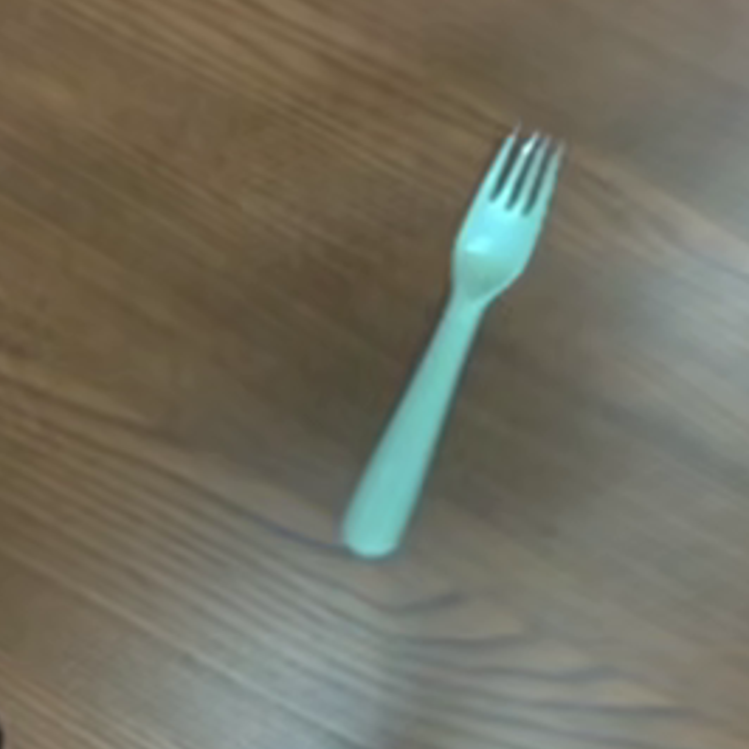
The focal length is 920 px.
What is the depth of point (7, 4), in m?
0.33
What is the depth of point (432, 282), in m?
0.33
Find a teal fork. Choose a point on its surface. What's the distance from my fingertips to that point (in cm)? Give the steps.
Where the fingertips would meet: at (416, 746), depth ≈ 9.5 cm
Teal fork: at (499, 232), depth ≈ 31.1 cm
Ahead = object depth − fingertip depth = 31.1 − 9.5 = 21.6 cm
Right of the fingertips ≈ 2.6 cm
Down from the fingertips ≈ -9.8 cm
Distance = √(ahead² + right² + down²) = √(21.6² + 2.6² + (-9.8)²) = 23.9 cm
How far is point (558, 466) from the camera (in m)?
0.33
